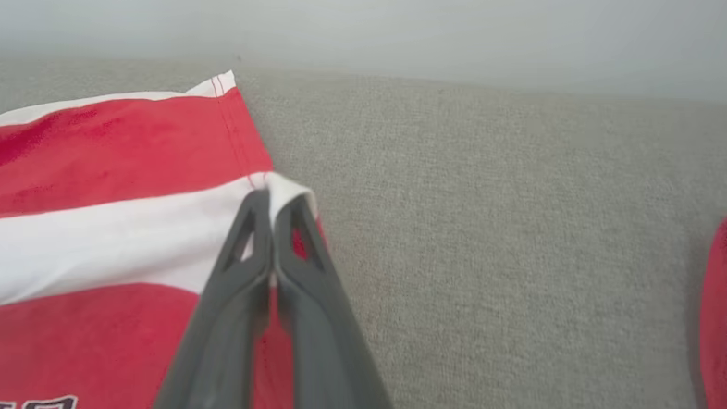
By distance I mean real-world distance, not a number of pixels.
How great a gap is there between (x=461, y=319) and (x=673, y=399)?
0.075 meters

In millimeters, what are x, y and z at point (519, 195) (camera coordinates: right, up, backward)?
(71, 5, -224)

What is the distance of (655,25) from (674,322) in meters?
0.293

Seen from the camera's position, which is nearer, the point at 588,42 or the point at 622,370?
the point at 622,370

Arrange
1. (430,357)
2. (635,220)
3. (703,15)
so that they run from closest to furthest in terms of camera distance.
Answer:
1. (430,357)
2. (635,220)
3. (703,15)

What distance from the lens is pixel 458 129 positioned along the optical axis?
24.6cm

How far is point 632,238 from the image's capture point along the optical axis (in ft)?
0.711

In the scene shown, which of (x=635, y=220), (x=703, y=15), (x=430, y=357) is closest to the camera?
(x=430, y=357)

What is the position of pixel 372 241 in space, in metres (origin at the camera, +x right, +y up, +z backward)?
(0.003, -0.016, -0.201)

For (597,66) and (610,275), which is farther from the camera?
(597,66)

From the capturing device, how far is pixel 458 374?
6.93 inches

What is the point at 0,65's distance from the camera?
23.5 centimetres

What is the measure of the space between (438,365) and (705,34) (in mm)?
378

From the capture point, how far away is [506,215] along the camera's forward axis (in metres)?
0.217

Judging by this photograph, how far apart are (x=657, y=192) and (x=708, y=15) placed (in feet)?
0.777

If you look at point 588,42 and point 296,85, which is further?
point 588,42

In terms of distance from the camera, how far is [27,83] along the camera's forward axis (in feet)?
0.751

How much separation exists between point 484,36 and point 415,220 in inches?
10.81

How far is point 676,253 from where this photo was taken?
0.215 metres

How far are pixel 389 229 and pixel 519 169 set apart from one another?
0.075 meters

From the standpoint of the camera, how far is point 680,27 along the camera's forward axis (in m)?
0.385

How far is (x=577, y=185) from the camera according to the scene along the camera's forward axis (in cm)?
23.1

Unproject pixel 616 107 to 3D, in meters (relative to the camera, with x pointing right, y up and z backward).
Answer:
(0.139, 0.054, -0.270)
